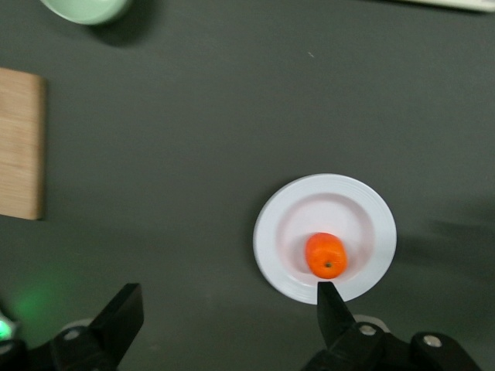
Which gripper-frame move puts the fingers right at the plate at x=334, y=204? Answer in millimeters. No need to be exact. Right 145 millimeters, up 10 millimeters, forward 317 millimeters
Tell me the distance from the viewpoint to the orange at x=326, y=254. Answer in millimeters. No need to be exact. 451 millimeters
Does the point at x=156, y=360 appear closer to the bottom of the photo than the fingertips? Yes
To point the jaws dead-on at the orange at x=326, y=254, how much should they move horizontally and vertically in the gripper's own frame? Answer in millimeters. Right 124 millimeters, down 62 millimeters
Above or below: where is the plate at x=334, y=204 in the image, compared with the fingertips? Above
